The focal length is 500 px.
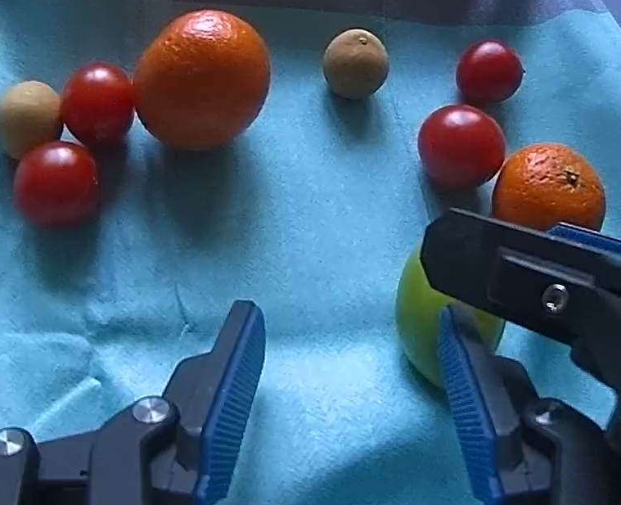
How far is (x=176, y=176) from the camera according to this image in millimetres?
164

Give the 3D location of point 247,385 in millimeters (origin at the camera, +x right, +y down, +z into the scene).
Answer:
(-15, 30, 111)

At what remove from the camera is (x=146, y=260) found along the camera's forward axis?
150 millimetres

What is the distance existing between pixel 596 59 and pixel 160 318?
0.211m

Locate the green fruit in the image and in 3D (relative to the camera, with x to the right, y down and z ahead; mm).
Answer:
(420,326), at (30, 21, 135)

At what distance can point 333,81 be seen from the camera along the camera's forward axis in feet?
0.592

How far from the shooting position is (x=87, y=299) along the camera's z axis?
0.142 meters

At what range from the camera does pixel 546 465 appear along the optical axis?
0.238 ft

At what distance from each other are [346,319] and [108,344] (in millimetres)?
73

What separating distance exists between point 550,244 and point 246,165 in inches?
4.34

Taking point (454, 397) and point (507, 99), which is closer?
point (454, 397)

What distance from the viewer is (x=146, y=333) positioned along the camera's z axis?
14.2 centimetres

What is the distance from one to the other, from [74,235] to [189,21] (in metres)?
0.076

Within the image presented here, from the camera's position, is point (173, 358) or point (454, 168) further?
point (454, 168)

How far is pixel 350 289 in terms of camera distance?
15.9 cm

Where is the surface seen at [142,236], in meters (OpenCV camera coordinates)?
(-0.053, -0.004, 0.153)

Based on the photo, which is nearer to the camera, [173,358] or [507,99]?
[173,358]

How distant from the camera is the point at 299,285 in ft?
0.513
